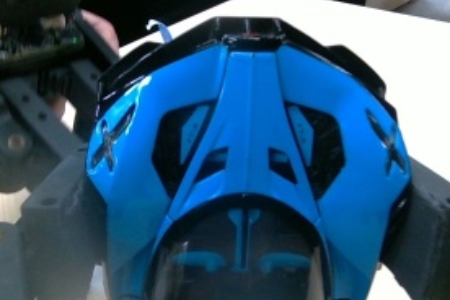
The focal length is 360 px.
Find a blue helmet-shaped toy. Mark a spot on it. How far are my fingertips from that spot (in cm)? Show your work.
Where the fingertips would meet: at (227, 165), depth: about 11.2 cm
Blue helmet-shaped toy: at (247, 165), depth: about 6.6 cm
Ahead = object depth - fingertip depth = 6.6 - 11.2 = -4.6 cm
Right of the fingertips: about 0.0 cm
Down from the fingertips: about -0.3 cm
Distance = sqrt(ahead^2 + right^2 + down^2) = sqrt((-4.6)^2 + 0.0^2 + (-0.3)^2) = 4.6 cm
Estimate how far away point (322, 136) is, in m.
0.067
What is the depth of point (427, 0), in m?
1.834
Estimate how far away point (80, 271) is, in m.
0.072
